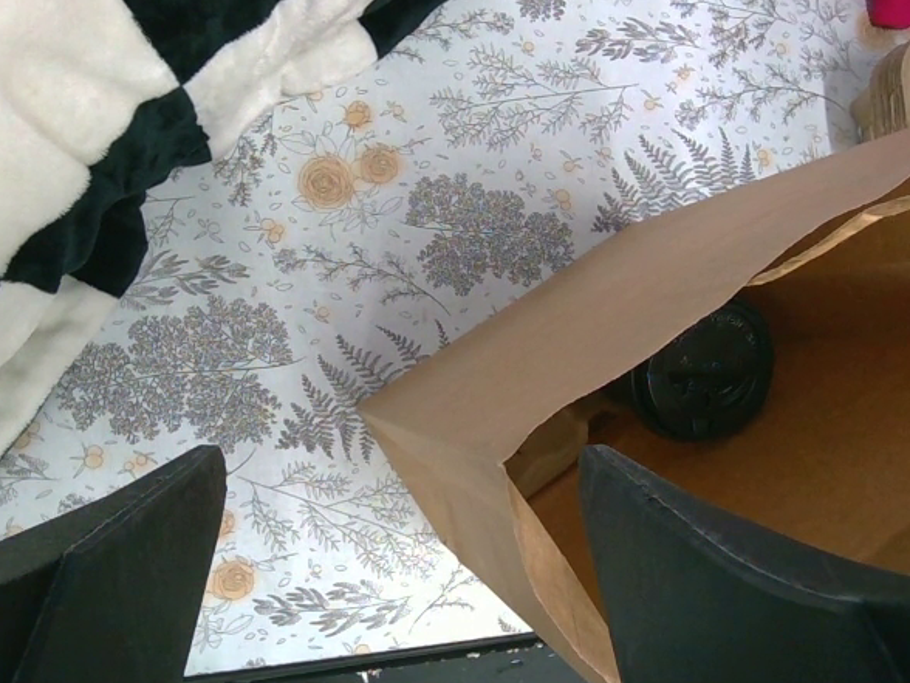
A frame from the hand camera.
The left/right gap between the gripper fingers and the black lid measures 16 cm right.
The gap from the gripper tips to the bag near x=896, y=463 is around 23 cm.
The forward distance from the fingertips along the gripper's axis to the black lid is 14 cm.
